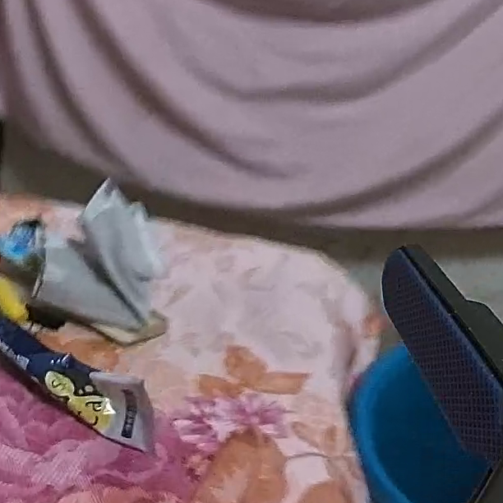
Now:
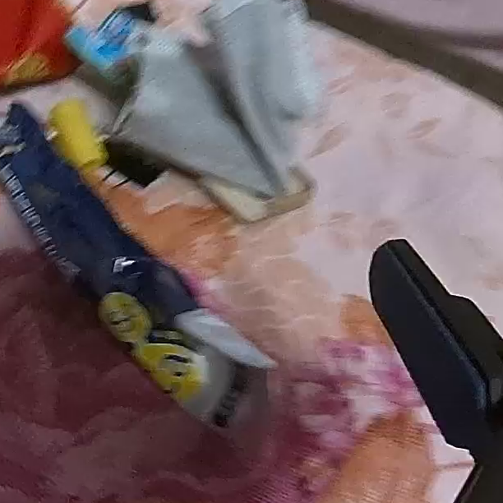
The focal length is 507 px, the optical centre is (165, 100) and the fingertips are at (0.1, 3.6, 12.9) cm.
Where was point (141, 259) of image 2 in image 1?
[64, 356]
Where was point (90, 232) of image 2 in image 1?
[31, 344]
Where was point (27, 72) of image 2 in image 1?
out of view
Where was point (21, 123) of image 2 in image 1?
out of view
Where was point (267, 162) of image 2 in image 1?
[133, 307]
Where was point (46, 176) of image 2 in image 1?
out of view
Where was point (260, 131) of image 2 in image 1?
[124, 288]
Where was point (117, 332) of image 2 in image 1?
[57, 392]
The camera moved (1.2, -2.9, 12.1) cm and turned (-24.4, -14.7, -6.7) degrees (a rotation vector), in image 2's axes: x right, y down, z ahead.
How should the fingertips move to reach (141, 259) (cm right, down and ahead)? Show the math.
Match in image 1: (64, 356)
Lens distortion: too large to triangulate
Depth by eye ≈ 14.5 cm
Right of the camera ≈ -0.7 cm
Down from the camera ≈ 4.7 cm
Offset = (right, down, depth) - fingertips = (-0.7, 4.7, 14.5) - (0.1, 3.6, 12.9) = (-0.8, 1.1, 1.6) cm
Is that point where the fingertips would close? maybe
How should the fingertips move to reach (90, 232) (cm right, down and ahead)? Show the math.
Match in image 1: (31, 344)
Lens distortion: too large to triangulate
Depth by eye ≈ 15.0 cm
Right of the camera = (x - centre x) * depth / focal length = (90 - 165) * 15.0 / 507 = -2.2 cm
Down from the camera = (y - centre y) * depth / focal length = (232 - 100) * 15.0 / 507 = 3.9 cm
Offset = (right, down, depth) - fingertips = (-2.2, 3.9, 15.0) - (0.1, 3.6, 12.9) = (-2.3, 0.3, 2.1) cm
Is that point where the fingertips would close? no
